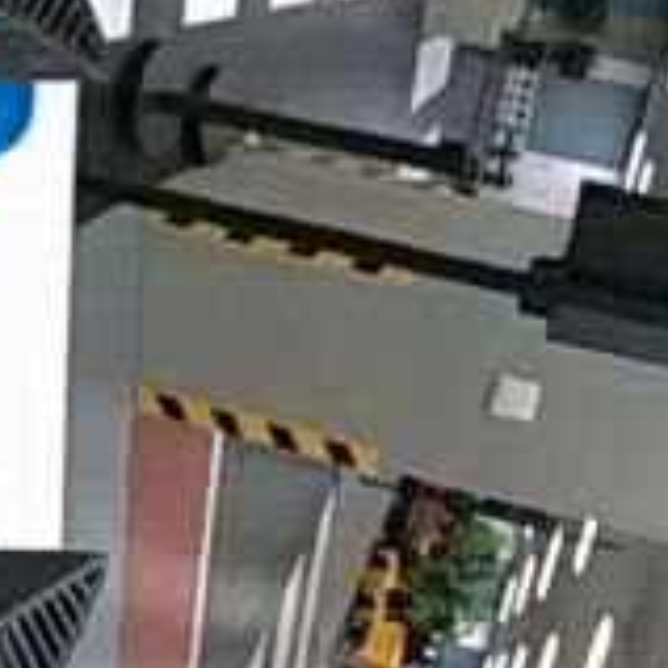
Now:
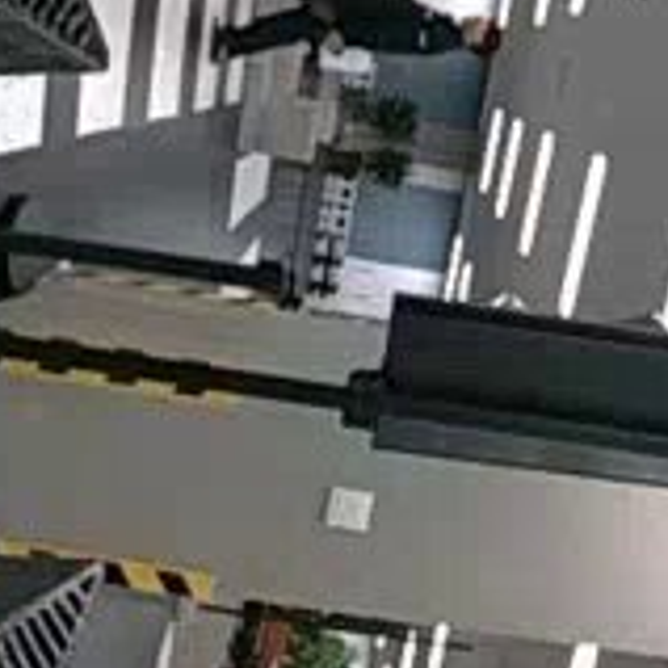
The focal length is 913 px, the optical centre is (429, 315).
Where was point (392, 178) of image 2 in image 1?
[576, 71]
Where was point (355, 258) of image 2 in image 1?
[531, 152]
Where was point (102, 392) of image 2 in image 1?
[285, 263]
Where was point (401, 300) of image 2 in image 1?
[588, 187]
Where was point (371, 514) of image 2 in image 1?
[538, 405]
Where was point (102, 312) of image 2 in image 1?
[286, 186]
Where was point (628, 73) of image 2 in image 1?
out of view
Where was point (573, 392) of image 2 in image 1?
out of view
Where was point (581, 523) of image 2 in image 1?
out of view
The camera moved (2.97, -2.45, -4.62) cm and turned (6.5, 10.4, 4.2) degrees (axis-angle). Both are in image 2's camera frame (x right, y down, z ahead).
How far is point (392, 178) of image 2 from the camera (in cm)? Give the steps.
In image 1: (576, 71)
Lens distortion: small
With the camera's turn undone = (576, 71) rotated by (-6.5, -10.4, -4.2) degrees = (394, 178)
Parallax in x = 394 − 392 = 2 px, too small to triangulate
Depth ≈ 1209.8 cm
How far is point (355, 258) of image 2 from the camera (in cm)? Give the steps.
In image 1: (531, 152)
Lens distortion: small
With the camera's turn undone = (531, 152) rotated by (-6.5, -10.4, -4.2) degrees = (356, 257)
Parallax in x = 356 − 355 = 1 px, too small to triangulate
Depth ≈ 1221.4 cm
